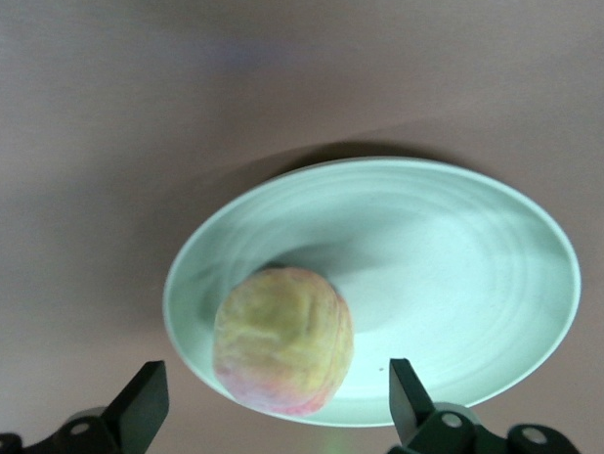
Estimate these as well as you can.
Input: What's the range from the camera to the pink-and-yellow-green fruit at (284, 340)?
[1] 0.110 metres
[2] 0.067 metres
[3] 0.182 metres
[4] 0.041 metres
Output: [3]
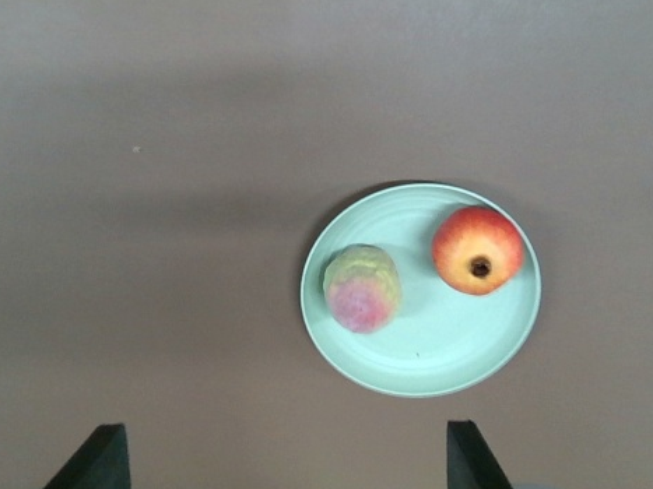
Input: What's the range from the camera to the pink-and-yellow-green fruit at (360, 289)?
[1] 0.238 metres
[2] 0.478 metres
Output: [2]
